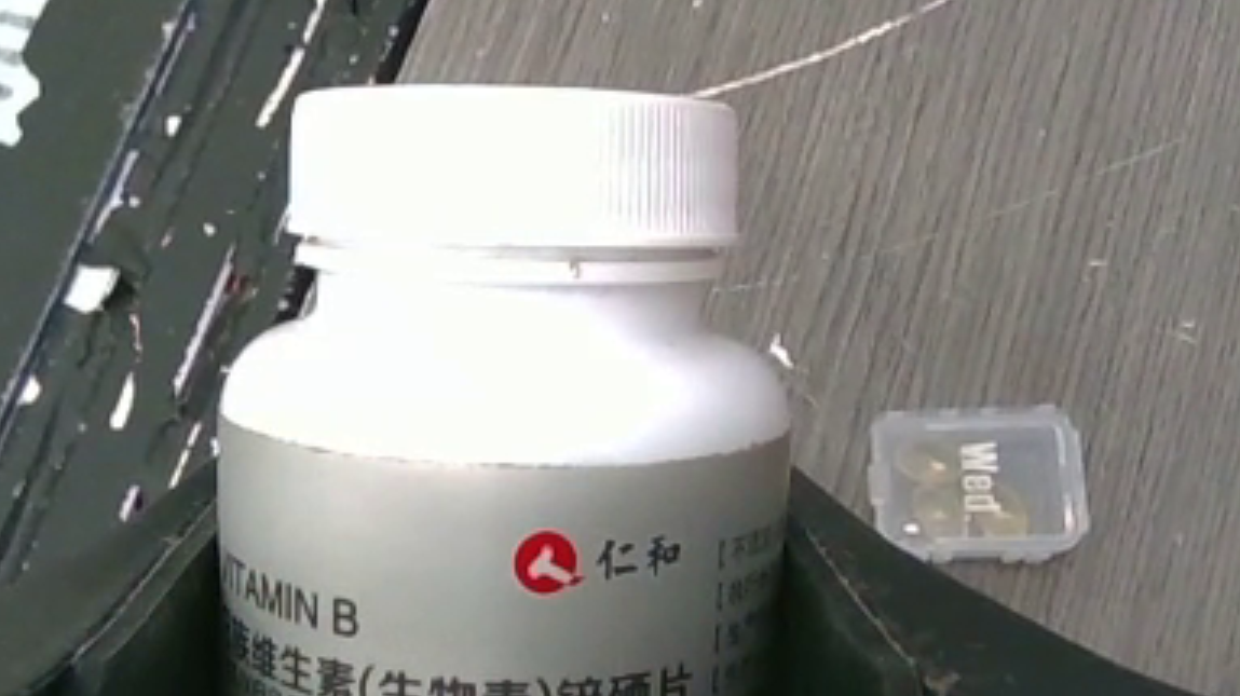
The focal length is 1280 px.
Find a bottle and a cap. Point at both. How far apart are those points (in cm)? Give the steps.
Bottle: pixel (506, 477), depth ≈ 9.0 cm
Cap: pixel (396, 163), depth ≈ 9.6 cm
Gap in the image plane ≈ 2.4 cm
Depth gap = 9.6 − 9.0 = 0.6 cm
Straight-line distance = √(gap in the image plane² + depth gap²) = √(2.4² + 0.6²) = 2.5 cm
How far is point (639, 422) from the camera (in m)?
0.093
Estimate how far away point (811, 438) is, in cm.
28.1
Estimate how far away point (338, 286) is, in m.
0.101
